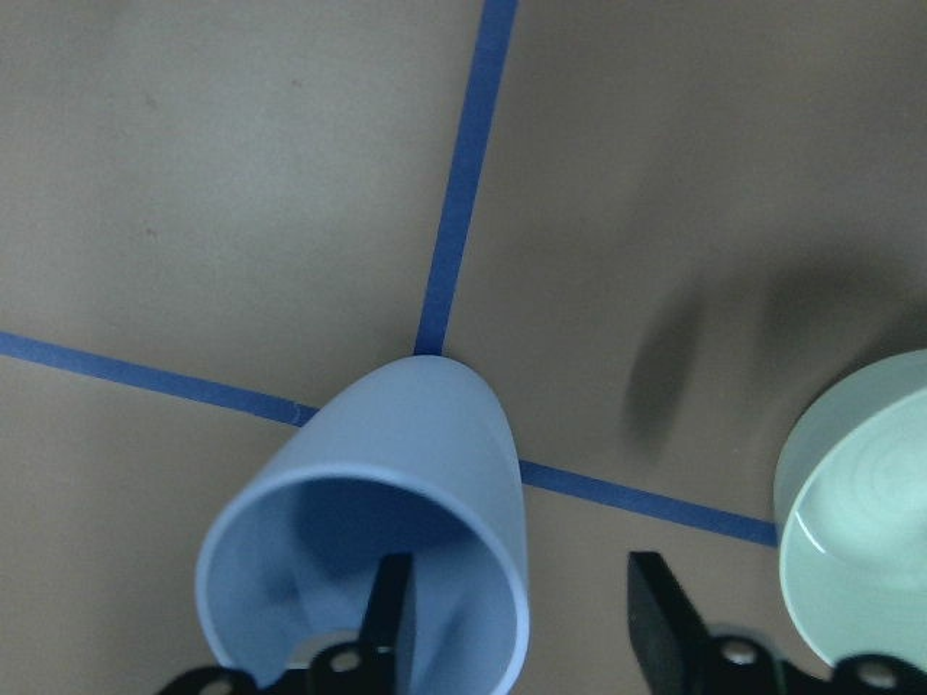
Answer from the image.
TCP correction for the cup near (403, 466) = Left by 3 cm and up by 3 cm
the cup near (403, 466) z distance from camera = 15 cm
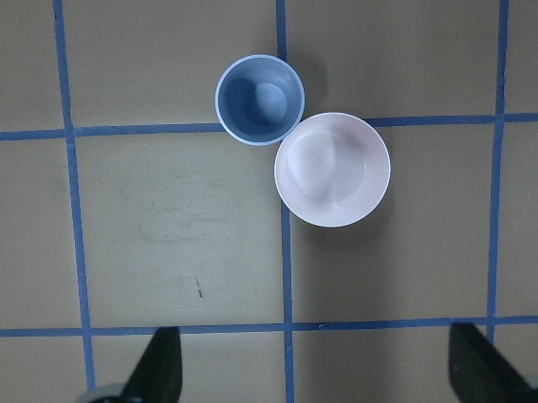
TCP correction for the cup near (259, 90) = Left by 4 cm and up by 12 cm
the cup near (259, 90) z distance from camera = 48 cm
